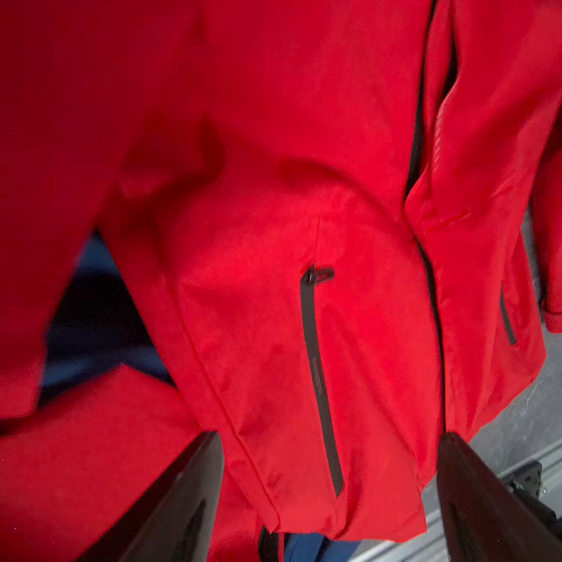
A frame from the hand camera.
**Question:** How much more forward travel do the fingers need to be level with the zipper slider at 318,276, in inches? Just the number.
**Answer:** 5.4

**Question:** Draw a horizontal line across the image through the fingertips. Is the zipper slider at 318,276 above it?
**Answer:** yes

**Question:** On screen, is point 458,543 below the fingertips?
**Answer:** yes

